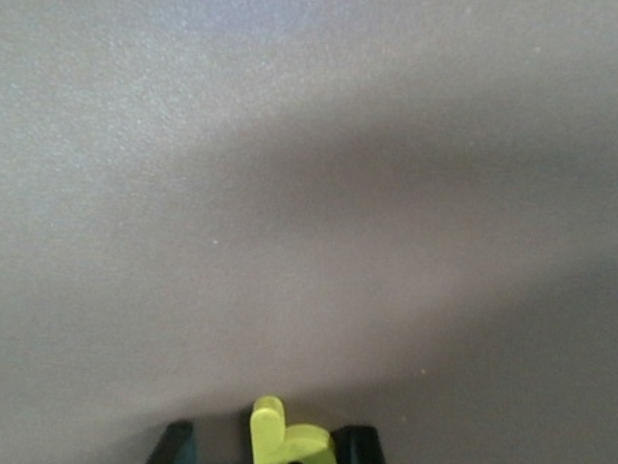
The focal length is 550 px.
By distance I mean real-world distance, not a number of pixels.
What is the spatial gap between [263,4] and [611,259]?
0.356 feet

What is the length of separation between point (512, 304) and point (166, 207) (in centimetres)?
9.5

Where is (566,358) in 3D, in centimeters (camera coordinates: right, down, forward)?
(6.9, 3.4, 14.5)

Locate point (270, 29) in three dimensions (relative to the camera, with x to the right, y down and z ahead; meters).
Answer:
(-0.009, -0.049, 0.135)

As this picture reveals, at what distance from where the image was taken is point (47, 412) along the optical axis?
156 millimetres

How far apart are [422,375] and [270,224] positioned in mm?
58

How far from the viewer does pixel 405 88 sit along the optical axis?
0.446ft

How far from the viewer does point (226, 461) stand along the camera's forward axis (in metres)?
0.155

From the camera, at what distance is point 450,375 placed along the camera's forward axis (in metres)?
0.147

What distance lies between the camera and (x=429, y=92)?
13.6cm

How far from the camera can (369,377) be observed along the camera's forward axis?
0.149 meters

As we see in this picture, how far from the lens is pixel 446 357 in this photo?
14.7 cm

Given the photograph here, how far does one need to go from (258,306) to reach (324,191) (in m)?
0.036

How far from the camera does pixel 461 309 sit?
144 millimetres

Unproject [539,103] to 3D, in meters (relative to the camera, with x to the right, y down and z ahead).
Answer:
(0.056, -0.031, 0.135)

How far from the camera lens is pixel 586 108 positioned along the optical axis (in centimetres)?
13.4

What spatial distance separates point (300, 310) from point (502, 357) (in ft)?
0.184

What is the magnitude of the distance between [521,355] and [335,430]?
2.16 inches
